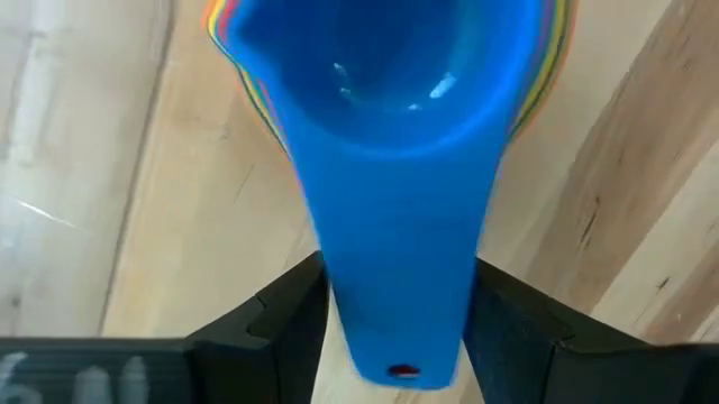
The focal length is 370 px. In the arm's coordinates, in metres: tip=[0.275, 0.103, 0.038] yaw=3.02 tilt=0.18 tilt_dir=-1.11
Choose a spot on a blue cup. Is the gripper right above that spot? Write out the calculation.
Blue cup: pixel (392, 67)
Where the gripper would land: (395, 268)
Offset right in the picture ≈ 0.000 m
Offset up in the picture ≈ 0.052 m
Picture right, in the arm's axes = (cos(yaw), sin(yaw)) = (cos(3.02), sin(3.02)) = (-0.993, 0.121)
Picture up, in the arm's axes = (-sin(yaw), cos(yaw)) = (-0.121, -0.993)
Move = offset right × picture right + offset up × picture up = 0.000 × (-0.993, 0.121) + 0.052 × (-0.121, -0.993) = (-0.006, -0.052) m
Goal = tip + move = (0.275, 0.103) + (-0.006, -0.052) = (0.269, 0.051) m
Distance to move = √((-0.006)² + (-0.052)²) = 0.052 m
Lined up (within 0.02 m)? 0.052 ≥ 0.02, so no
